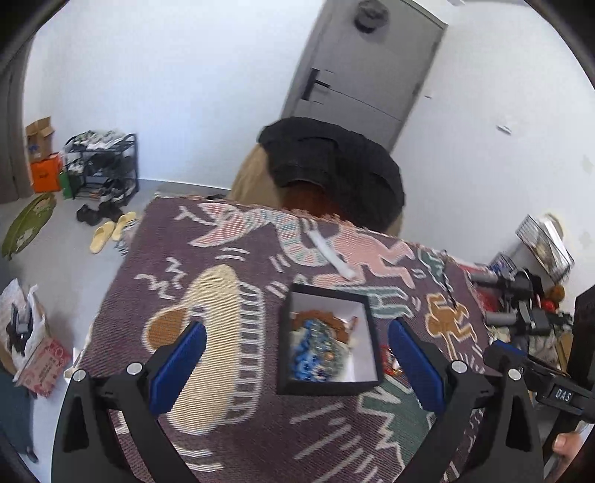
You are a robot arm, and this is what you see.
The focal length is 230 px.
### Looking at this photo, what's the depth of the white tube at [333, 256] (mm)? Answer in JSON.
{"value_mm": 402}

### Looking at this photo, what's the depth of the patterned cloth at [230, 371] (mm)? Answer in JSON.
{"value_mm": 217}

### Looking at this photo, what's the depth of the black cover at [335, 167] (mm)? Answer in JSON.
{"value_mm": 583}

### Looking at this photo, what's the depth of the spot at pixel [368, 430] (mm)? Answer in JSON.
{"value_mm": 202}

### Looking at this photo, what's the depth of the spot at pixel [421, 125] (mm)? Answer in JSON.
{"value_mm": 1228}

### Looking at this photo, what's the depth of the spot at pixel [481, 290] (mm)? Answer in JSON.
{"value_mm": 504}

